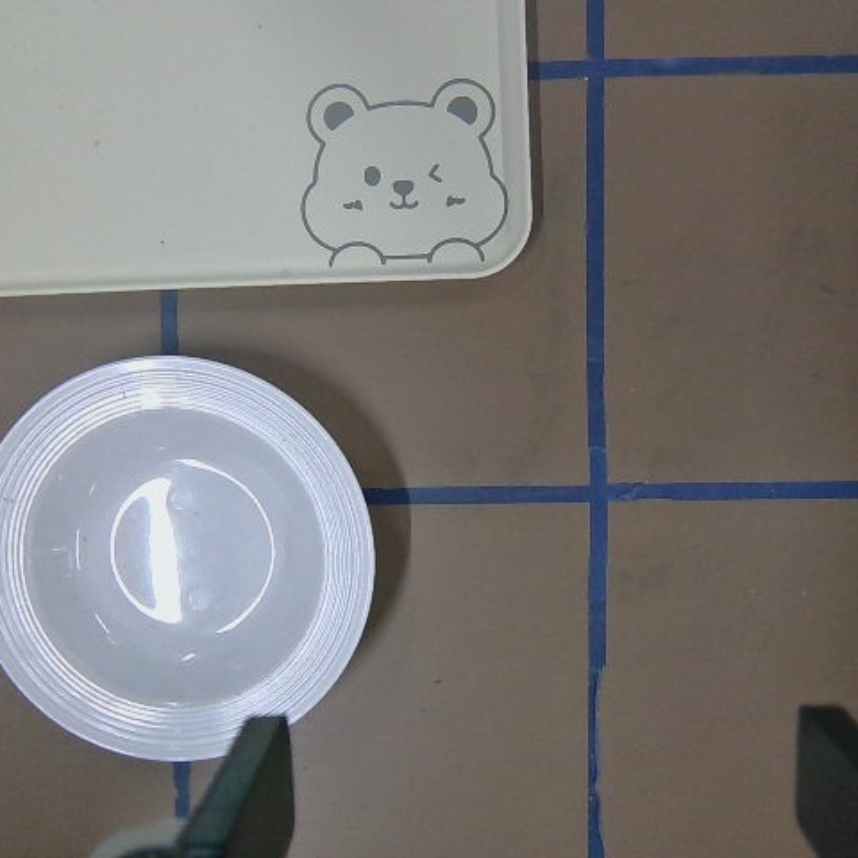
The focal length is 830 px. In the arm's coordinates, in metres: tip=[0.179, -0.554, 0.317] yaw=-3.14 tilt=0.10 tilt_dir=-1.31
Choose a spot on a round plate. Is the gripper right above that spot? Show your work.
Round plate: at (174, 546)
Spot straight below the gripper: (515, 533)
Offset right in the image ≈ -0.195 m
Offset up in the image ≈ -0.005 m
Image right, in the arm's axes = (cos(yaw), sin(yaw)) = (cos(-3.14), sin(-3.14)) = (-1.000, -0.002)
Image up, in the arm's axes = (-sin(yaw), cos(yaw)) = (0.002, -1.000)
Move = offset right · image right + offset up · image up = -0.195 · (-1.000, -0.002) + (-0.005) · (0.002, -1.000) = (0.195, 0.005) m
Goal = tip + move = (0.179, -0.554) + (0.195, 0.005) = (0.374, -0.549) m
Distance to move = √(0.195² + 0.005²) = 0.195 m
Lined up (within 0.02 m)? 0.195 ≥ 0.02, so no
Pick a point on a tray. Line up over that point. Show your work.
Tray: at (118, 143)
Spot straight below the gripper: (515, 533)
Offset right in the image ≈ -0.220 m
Offset up in the image ≈ 0.222 m
Image right, in the arm's axes = (cos(yaw), sin(yaw)) = (cos(-3.14), sin(-3.14)) = (-1.000, -0.002)
Image up, in the arm's axes = (-sin(yaw), cos(yaw)) = (0.002, -1.000)
Move = offset right · image right + offset up · image up = -0.220 · (-1.000, -0.002) + 0.222 · (0.002, -1.000) = (0.220, -0.222) m
Goal = tip + move = (0.179, -0.554) + (0.220, -0.222) = (0.399, -0.776) m
Distance to move = √(0.220² + (-0.222)²) = 0.313 m
Lined up to begin with (within 0.02 m)? 0.313 ≥ 0.02, so no
